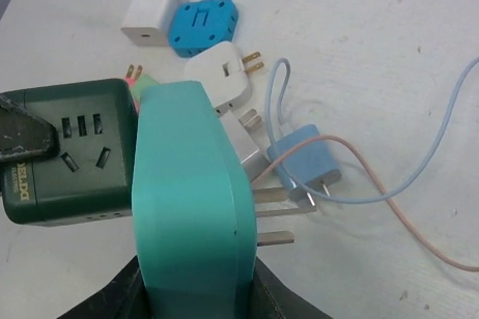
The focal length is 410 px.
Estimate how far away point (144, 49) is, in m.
0.441
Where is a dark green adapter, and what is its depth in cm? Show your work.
Pixel: (81, 185)
Endpoints: (69, 84), (69, 223)
Apparent size = 223 - 84 = 139 px
True size ≈ 6.0 cm
Depth = focal length × true size / apparent size = 410 × 6.0 / 139 = 17.7 cm
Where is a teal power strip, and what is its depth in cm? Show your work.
Pixel: (193, 206)
Endpoints: (137, 244), (256, 230)
Apparent size = √((256 - 137)² + (244 - 230)²) = 120 px
True size ≈ 3.0 cm
Depth = focal length × true size / apparent size = 410 × 3.0 / 120 = 10.2 cm
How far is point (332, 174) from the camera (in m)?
0.296
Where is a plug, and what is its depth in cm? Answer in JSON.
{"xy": [219, 68], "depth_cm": 36.9}
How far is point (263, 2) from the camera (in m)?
0.384
